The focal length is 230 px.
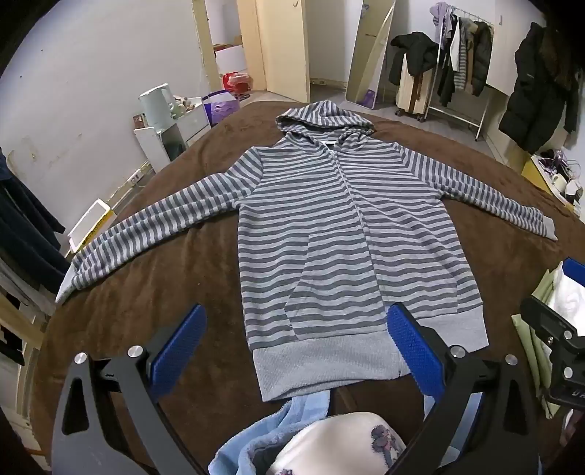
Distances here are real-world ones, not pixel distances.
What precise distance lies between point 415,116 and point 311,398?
2195 mm

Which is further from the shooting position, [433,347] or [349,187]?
[349,187]

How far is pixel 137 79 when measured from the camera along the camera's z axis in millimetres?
839

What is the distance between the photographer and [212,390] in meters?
0.242

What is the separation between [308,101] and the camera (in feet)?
5.744

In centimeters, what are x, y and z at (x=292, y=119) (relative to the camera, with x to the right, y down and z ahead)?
(-0.3, -34.6, 56.8)

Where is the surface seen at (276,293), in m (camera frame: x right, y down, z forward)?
(-0.025, 0.074, 0.320)

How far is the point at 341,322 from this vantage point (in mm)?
289

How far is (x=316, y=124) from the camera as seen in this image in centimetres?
55.1

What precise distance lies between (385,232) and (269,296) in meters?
0.224

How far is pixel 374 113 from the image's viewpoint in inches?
63.90

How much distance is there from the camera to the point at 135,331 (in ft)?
0.937

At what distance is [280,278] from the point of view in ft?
1.094

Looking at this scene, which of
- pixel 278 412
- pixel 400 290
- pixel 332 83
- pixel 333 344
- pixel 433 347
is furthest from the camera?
pixel 332 83

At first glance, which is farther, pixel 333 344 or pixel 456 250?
pixel 456 250

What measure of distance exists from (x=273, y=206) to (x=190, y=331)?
0.349 metres

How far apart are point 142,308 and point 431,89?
224.1 cm

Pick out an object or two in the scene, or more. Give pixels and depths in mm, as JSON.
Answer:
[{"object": "grey striped hoodie", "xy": [340, 233], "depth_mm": 375}, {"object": "brown blanket", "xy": [175, 292], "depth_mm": 330}]
